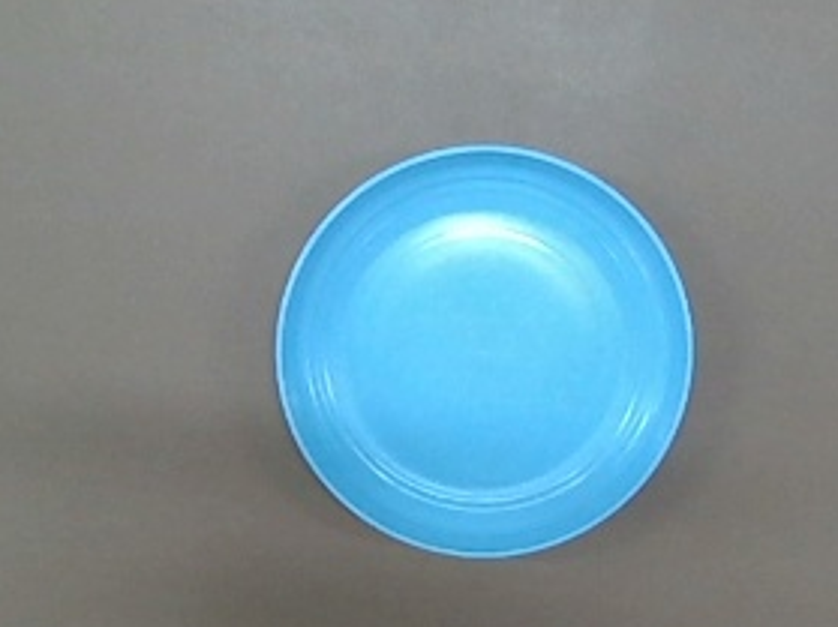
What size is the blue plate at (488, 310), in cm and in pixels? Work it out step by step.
Physical size: about 19.7 cm
Edge pixels: (338, 497), (629, 206)
Size in the image = sqrt((629 - 338)^2 + (497 - 206)^2) = 412 px
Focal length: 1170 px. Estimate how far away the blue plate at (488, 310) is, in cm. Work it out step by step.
Distance from the camera = focal length * physical size / size in the image = 1170 * 19.7 / 412 = 55.9 cm
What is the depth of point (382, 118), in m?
0.56
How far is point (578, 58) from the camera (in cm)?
55.4
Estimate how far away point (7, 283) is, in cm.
57.2
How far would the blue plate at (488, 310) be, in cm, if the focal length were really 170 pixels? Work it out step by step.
Distance from the camera = focal length * physical size / size in the image = 170 * 19.7 / 412 = 8.1 cm
